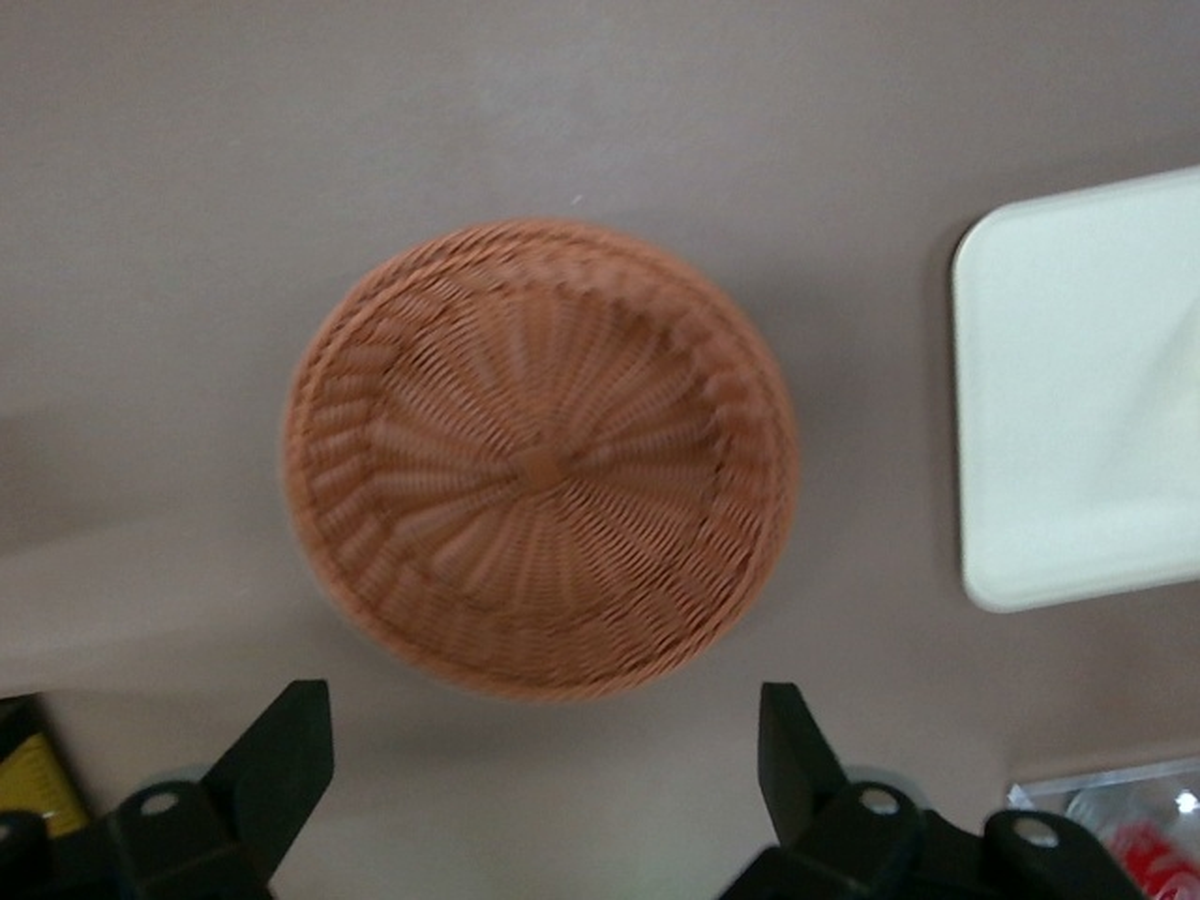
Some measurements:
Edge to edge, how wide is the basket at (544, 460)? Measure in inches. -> 11.3
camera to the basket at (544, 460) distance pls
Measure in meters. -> 0.456
